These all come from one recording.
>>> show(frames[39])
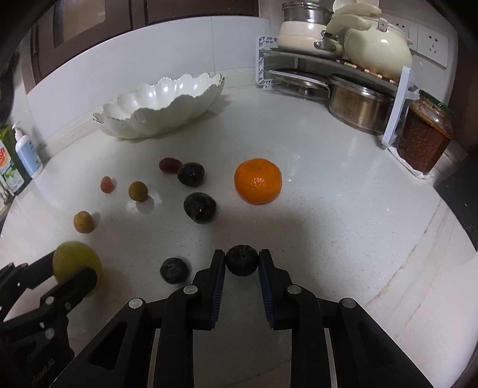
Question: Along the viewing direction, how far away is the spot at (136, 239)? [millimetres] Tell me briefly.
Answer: The spot at (136, 239) is at a depth of 152mm.

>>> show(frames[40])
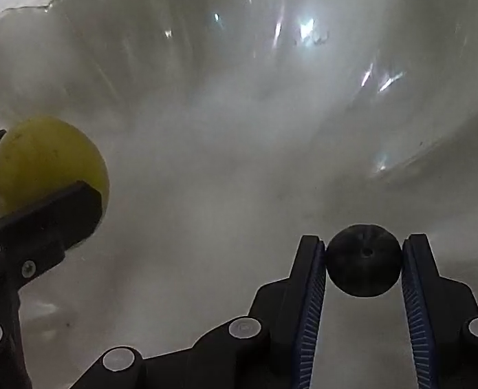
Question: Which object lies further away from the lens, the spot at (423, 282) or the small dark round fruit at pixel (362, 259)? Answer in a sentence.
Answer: Between the spot at (423, 282) and the small dark round fruit at pixel (362, 259), the object deeper in the scene is the small dark round fruit at pixel (362, 259).

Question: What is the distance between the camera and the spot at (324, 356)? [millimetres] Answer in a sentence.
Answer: Judging by eye, the spot at (324, 356) is 153mm from the camera.

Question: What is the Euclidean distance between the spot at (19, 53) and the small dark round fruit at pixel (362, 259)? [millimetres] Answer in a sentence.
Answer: Measured point to point, the spot at (19, 53) and the small dark round fruit at pixel (362, 259) are 183mm apart.

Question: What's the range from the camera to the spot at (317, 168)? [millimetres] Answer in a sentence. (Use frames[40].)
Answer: Looking through the camera, the spot at (317, 168) is about 175mm away.

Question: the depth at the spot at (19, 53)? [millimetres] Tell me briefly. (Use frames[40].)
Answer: Measured from the camera, the spot at (19, 53) is 185mm away.

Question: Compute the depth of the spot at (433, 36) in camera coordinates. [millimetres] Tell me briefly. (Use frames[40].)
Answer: Measured from the camera, the spot at (433, 36) is 132mm away.

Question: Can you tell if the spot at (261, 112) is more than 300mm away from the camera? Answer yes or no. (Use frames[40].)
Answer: no

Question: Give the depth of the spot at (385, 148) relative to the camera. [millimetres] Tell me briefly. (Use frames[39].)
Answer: The spot at (385, 148) lies at roughly 258mm from the camera.

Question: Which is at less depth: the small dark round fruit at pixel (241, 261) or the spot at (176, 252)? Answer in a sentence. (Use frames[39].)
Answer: Checking the small dark round fruit at pixel (241, 261) against the spot at (176, 252), the one with less depth is the small dark round fruit at pixel (241, 261).

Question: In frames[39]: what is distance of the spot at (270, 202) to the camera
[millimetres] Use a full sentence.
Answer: The distance from the camera to the spot at (270, 202) comes out to 172mm.

